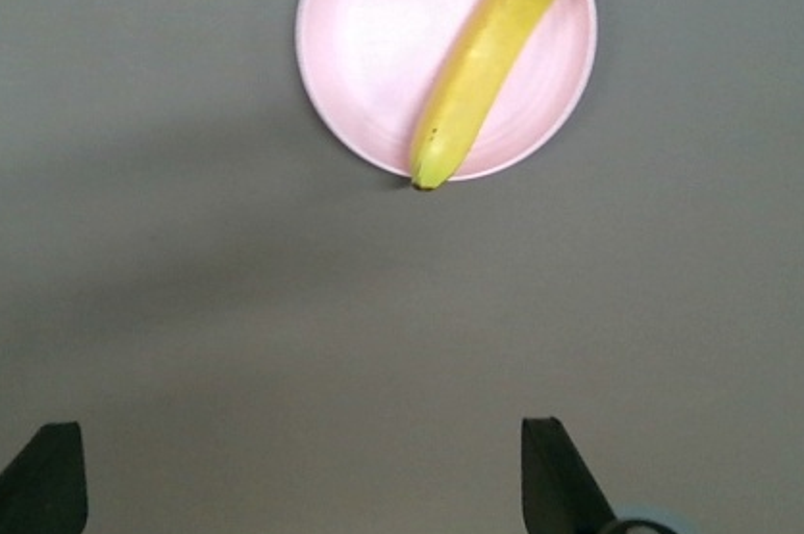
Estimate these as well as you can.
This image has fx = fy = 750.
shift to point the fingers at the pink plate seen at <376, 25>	right 3 cm, up 11 cm
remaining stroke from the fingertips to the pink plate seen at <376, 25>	36 cm
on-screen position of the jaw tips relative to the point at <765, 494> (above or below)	above
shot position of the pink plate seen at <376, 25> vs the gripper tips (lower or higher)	higher
